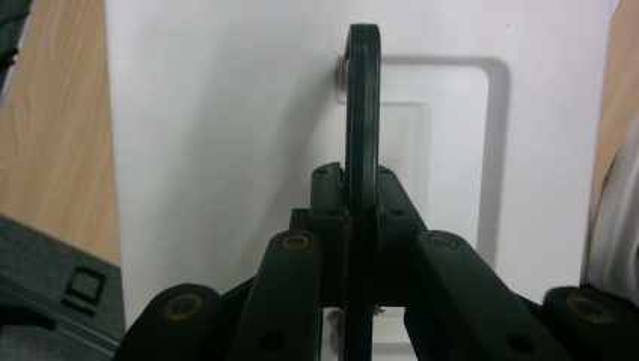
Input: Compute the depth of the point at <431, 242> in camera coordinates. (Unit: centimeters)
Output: approximately 7.3 cm
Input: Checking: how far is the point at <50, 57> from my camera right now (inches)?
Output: approximately 13.8 in
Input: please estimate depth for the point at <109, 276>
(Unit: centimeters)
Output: approximately 111.0 cm
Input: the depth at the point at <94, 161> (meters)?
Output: approximately 0.353 m
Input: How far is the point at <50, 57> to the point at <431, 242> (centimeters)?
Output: approximately 44.6 cm
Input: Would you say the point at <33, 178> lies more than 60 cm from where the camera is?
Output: nope
